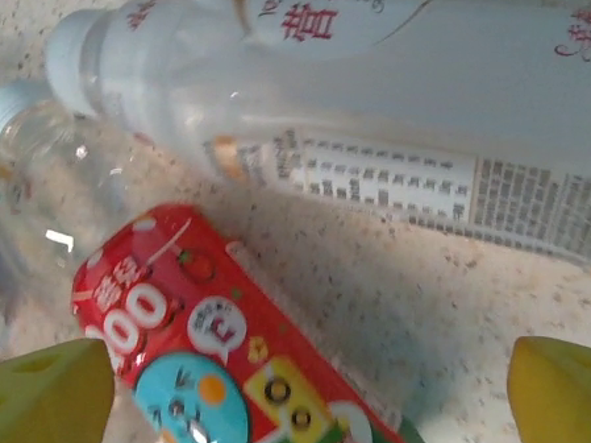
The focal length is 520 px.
Counting items across the picture from one side, which side, right or left, should you count from for the white bottle @ (x=406, y=154) to be counted before the red bottle @ (x=221, y=365)?
Answer:
Right
To avoid crossing, the arm entering from the image's right edge should take which object, the white bottle @ (x=406, y=154) or the red bottle @ (x=221, y=365)?
Answer:
The white bottle
Treating the picture as a map oriented with north at the top, which is further south: the red bottle @ (x=221, y=365) or the white bottle @ (x=406, y=154)?
Answer:
The red bottle
Scanning the photo bottom row first and moving up, which gets encountered earlier, the red bottle @ (x=221, y=365) or the white bottle @ (x=406, y=154)?
Answer:
The red bottle
